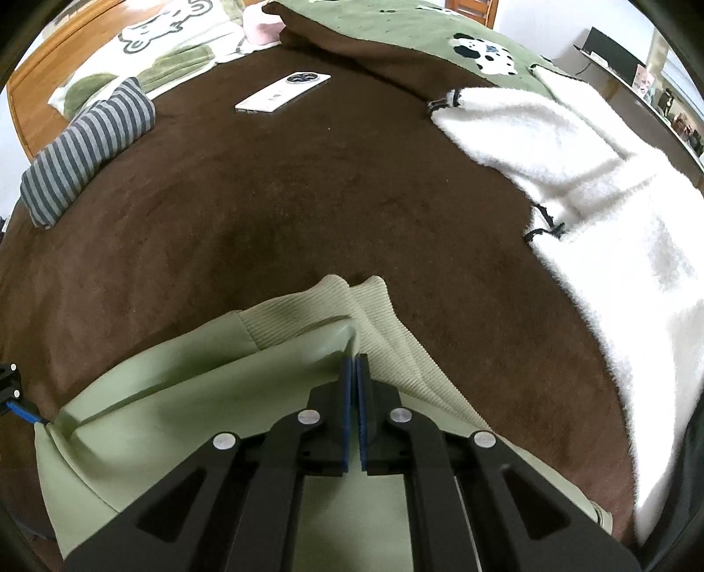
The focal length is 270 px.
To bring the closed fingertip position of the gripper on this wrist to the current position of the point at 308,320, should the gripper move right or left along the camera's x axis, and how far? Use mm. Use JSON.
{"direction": "left", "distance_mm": 22}

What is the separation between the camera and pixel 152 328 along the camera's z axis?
0.163 meters

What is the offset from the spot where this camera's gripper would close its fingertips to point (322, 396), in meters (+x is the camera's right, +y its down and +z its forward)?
(-0.011, 0.000, -0.039)

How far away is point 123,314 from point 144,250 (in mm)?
63

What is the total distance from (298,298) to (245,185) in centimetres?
15.8

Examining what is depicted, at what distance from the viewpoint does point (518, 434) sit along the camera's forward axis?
0.135m

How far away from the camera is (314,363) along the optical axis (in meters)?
0.120

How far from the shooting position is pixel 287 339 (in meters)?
0.125

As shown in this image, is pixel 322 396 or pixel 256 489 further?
pixel 322 396

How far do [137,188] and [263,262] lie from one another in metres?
0.224

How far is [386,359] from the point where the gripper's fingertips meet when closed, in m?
0.017

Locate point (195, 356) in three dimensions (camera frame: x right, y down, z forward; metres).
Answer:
(-0.078, 0.032, 0.117)

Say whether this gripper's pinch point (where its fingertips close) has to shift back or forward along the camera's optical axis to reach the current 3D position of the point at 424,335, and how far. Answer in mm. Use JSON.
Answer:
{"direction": "forward", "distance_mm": 38}

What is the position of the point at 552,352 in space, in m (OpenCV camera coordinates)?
(0.152, 0.045, 0.160)

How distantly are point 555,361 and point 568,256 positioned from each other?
0.311ft

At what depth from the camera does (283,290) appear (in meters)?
0.180

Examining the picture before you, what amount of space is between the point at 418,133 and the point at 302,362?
28.5 cm

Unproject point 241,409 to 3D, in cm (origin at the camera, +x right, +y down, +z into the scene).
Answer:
(-5.1, 5.4, 11.1)

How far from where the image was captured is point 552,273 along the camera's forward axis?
0.188m

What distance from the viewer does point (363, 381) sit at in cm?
9.8

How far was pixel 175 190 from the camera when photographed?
0.227 meters

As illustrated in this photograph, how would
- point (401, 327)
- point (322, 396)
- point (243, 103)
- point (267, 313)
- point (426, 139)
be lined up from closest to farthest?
point (322, 396)
point (267, 313)
point (401, 327)
point (426, 139)
point (243, 103)

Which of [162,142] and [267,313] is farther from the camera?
[162,142]

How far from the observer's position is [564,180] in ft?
0.637

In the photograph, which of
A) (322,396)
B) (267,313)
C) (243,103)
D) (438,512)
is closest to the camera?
(438,512)

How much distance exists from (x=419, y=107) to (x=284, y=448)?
408 millimetres

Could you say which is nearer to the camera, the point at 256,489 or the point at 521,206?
the point at 256,489
